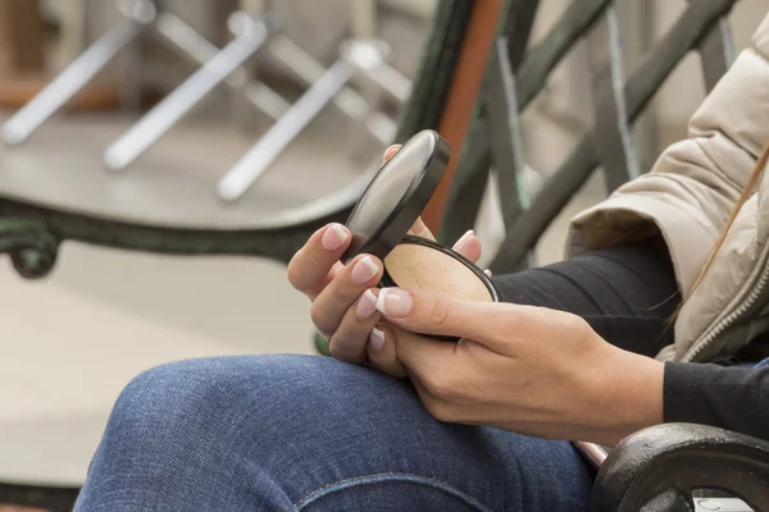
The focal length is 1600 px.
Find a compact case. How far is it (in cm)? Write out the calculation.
Position in the image: (399, 218)
Endpoints: (390, 159), (438, 291)
Size in the image = √((438 − 390)² + (291 − 159)²) = 140 px
True size ≈ 6.6 cm
Distance = focal length × true size / size in the image = 1600 × 6.6 / 140 = 75.4 cm
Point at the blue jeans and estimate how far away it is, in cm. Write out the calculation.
Position in the image: (358, 421)
Endpoints: (86, 483), (670, 334)
Size in the image = √((670 − 86)² + (483 − 334)²) = 603 px
True size ≈ 27.6 cm
Distance = focal length × true size / size in the image = 1600 × 27.6 / 603 = 73.2 cm
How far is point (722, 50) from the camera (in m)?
1.01
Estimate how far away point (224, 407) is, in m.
0.72
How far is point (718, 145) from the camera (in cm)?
93.1
